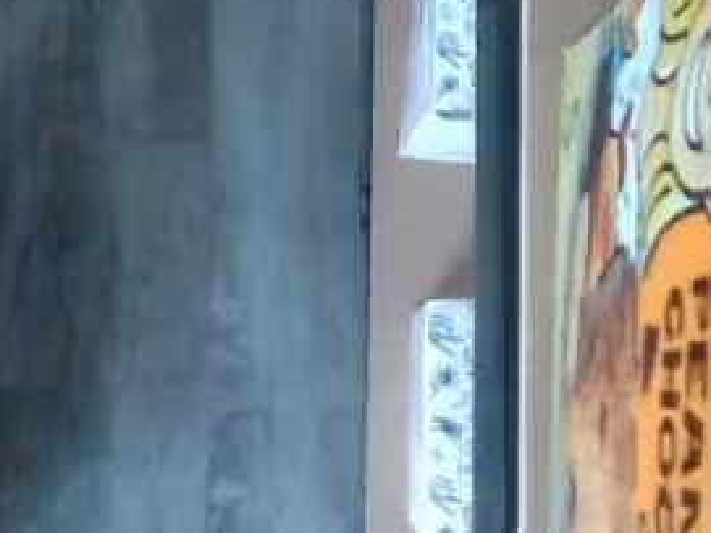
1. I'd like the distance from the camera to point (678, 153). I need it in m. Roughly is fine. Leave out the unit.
0.19
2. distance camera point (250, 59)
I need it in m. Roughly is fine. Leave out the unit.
1.01
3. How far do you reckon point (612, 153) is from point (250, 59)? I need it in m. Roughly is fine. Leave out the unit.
0.79
